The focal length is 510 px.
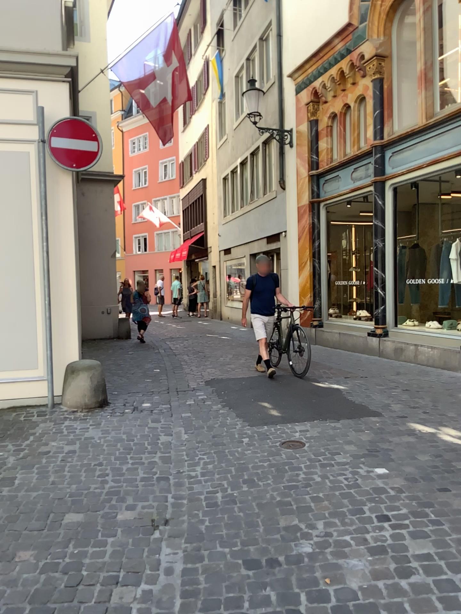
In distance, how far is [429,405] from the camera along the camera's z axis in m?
4.92

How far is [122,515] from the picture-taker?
2.93 m

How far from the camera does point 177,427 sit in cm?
457

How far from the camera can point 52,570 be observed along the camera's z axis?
7.84 ft

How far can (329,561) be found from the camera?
241cm

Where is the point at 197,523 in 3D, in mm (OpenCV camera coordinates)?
(-193, 1217, 2838)

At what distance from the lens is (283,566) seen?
2.39m

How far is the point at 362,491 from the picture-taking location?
3.12 m

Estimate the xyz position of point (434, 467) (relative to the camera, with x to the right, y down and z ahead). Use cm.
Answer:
(138, 111, 345)

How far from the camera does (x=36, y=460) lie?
3766 mm

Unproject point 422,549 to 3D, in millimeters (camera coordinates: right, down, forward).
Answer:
(926, 1184, 2463)

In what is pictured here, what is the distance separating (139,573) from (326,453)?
181 centimetres

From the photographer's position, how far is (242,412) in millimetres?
4945

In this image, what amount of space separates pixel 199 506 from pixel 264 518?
418 mm
